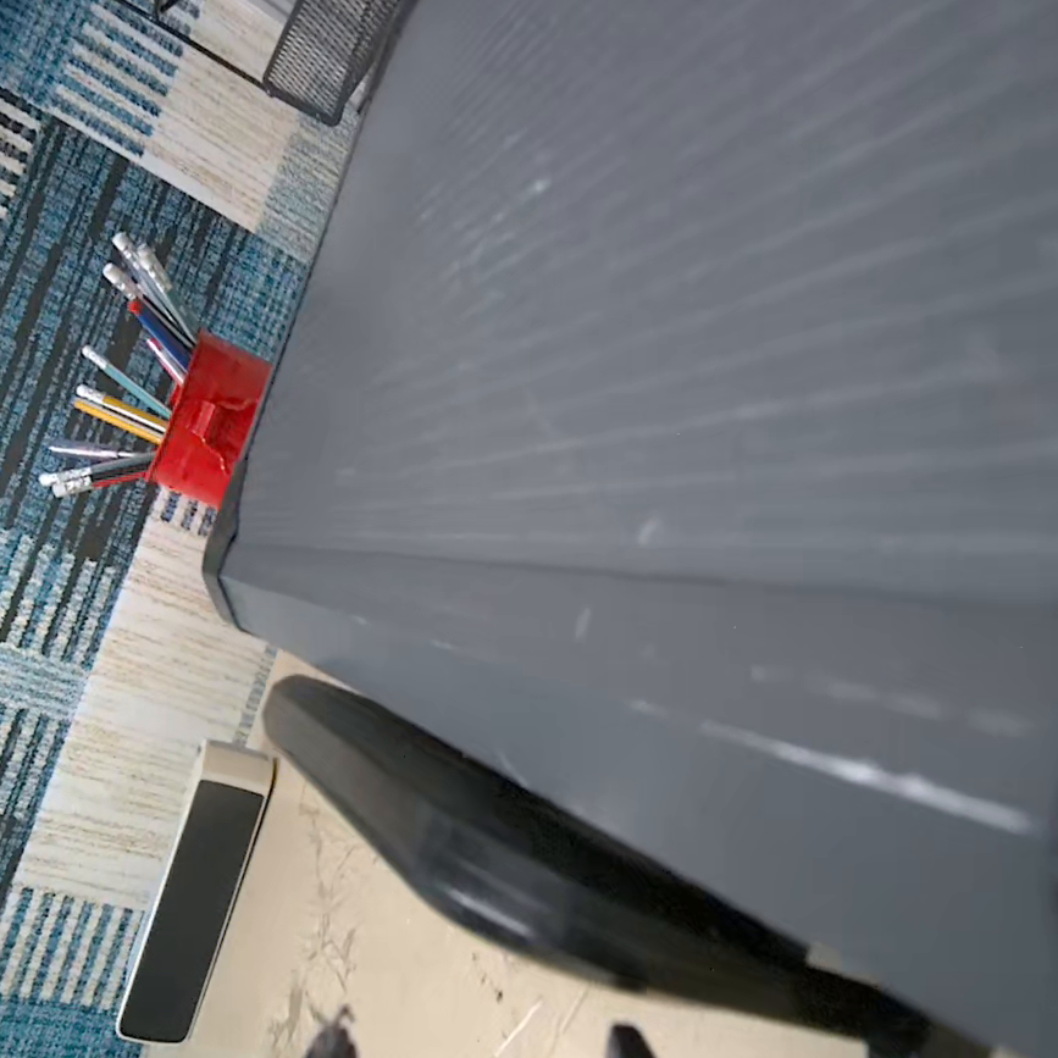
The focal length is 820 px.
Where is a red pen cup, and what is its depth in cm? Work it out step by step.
Position in the image: (217, 405)
Opposite edges: (183, 494), (237, 348)
Size in the image = sqrt((237 - 183)**2 + (494 - 348)**2) = 156 px
Physical size ~ 8.5 cm
Distance = focal length * physical size / size in the image = 820 * 8.5 / 156 = 44.7 cm
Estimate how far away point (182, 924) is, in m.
0.45
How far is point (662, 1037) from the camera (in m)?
0.18
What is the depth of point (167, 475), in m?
0.47
